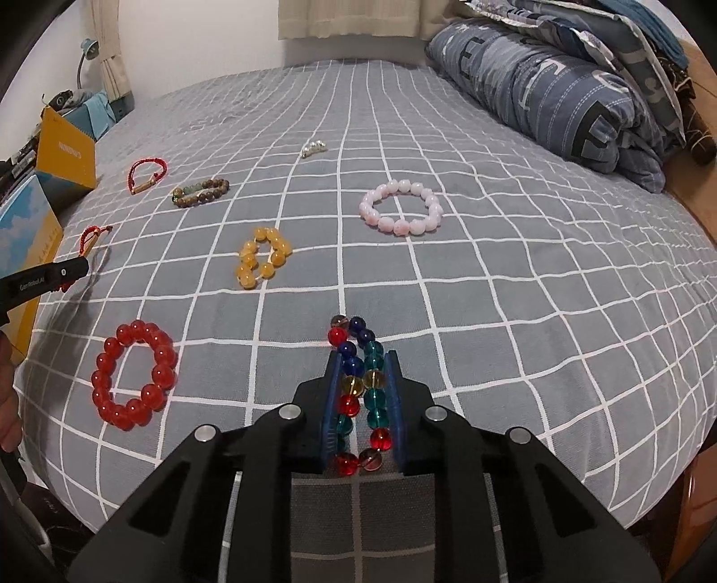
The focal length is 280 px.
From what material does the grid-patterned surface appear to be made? It appears to be made of woven fabric.
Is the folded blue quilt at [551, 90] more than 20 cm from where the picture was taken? Yes
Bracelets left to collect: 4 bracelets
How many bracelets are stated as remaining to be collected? There are 4 bracelets left to collect.
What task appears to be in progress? The gripper appears to be picking up or handling a multicoloured beaded bracelet.
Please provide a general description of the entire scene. Several beaded and corded bracelets are spread across a grey bedcover with a white grid pattern. A dark gripper in the foreground is positioned around a multicoloured beaded bracelet, and blue-grey bedding is piled at the upper right. Part of a hand and some yellow and blue boxes are visible on the left, with a pale wall and curtains in the background.
